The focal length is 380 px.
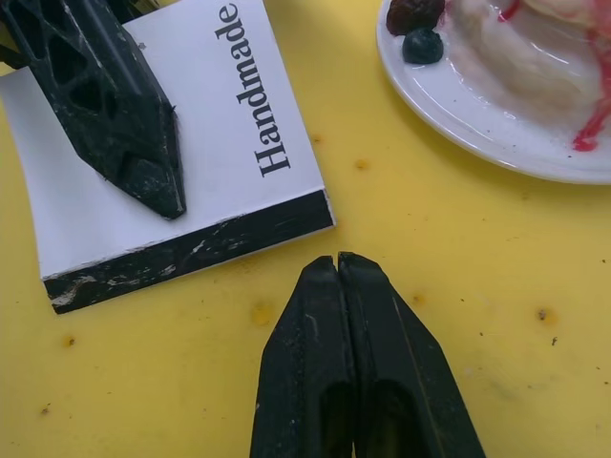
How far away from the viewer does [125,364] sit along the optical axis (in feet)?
0.322

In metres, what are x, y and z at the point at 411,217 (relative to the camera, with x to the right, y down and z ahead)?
(0.033, -0.003, 0.117)

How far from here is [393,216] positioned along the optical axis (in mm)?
117

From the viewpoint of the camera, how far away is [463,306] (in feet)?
0.343

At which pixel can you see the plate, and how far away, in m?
[450, 100], 0.124 m

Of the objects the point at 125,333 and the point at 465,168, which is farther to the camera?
the point at 465,168

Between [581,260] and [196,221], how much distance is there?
11.5cm

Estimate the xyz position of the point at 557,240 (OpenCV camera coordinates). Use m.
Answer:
(0.078, 0.004, 0.114)

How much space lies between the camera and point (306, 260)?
0.111 metres

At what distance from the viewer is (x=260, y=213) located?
0.102m

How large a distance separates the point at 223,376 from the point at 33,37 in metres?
0.101

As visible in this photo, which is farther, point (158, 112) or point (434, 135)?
point (434, 135)

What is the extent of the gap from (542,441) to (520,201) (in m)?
0.069

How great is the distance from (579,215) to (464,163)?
39 mm

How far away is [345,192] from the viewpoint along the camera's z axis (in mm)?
121

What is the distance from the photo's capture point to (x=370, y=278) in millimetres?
82

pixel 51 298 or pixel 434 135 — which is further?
pixel 434 135

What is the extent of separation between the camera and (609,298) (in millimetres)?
106
